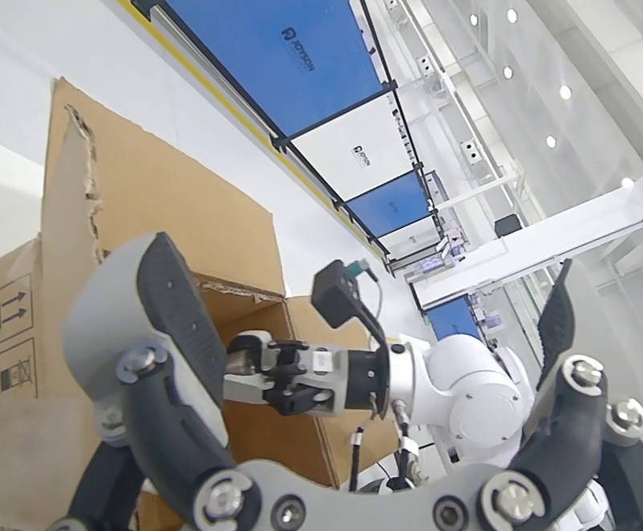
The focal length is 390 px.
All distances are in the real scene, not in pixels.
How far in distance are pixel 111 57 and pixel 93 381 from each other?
2.068 meters

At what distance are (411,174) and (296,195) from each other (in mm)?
1475

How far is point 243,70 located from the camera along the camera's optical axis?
8.560 ft

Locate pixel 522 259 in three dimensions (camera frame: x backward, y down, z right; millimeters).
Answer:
(-5480, -77, 3026)

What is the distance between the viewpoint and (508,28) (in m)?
5.759

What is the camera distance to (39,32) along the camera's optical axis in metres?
1.392

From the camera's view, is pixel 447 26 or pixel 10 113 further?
pixel 447 26

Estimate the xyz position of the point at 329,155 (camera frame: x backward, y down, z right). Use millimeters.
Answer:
(-3597, -1044, 78)

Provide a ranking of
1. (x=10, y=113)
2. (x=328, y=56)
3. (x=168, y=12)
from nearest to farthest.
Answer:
(x=10, y=113) < (x=168, y=12) < (x=328, y=56)

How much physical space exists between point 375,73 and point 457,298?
163.40 inches

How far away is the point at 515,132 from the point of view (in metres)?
6.523

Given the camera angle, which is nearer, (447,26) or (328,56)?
(328,56)

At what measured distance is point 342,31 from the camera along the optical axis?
2498 mm

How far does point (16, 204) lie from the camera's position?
409 mm

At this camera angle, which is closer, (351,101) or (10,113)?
(10,113)

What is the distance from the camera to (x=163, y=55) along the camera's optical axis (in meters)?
2.119

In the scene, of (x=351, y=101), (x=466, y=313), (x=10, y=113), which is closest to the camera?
(x=10, y=113)

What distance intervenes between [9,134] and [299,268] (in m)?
1.863

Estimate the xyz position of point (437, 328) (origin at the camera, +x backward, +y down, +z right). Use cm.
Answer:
(-616.6, 102.8, 189.3)

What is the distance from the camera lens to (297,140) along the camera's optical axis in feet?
10.962

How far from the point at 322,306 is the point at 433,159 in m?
6.933

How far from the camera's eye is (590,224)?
504.5 cm

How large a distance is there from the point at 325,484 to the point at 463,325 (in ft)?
20.000
